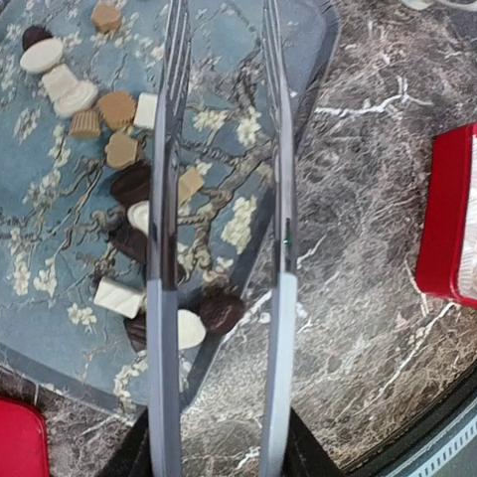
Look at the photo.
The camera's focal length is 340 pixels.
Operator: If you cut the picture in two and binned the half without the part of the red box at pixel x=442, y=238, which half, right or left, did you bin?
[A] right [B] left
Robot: [B]
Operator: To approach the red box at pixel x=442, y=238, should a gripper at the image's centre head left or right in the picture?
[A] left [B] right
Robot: [B]
